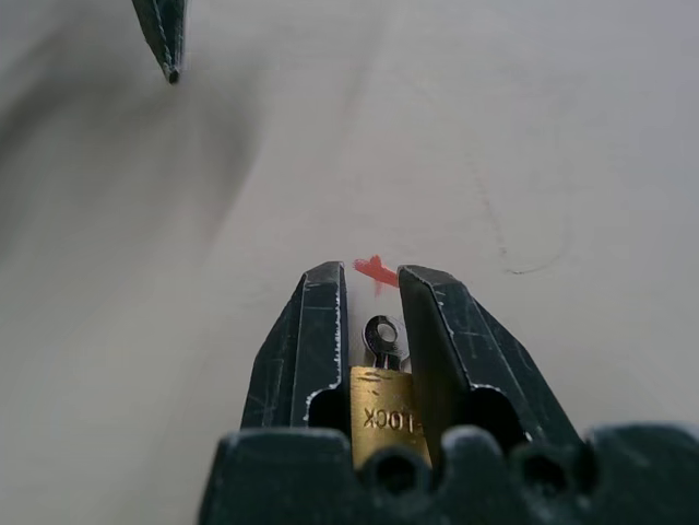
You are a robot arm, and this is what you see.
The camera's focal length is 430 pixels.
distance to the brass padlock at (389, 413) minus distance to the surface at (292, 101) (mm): -64
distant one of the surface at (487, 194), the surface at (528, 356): surface at (487, 194)
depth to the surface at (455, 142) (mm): 143
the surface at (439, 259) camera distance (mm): 123
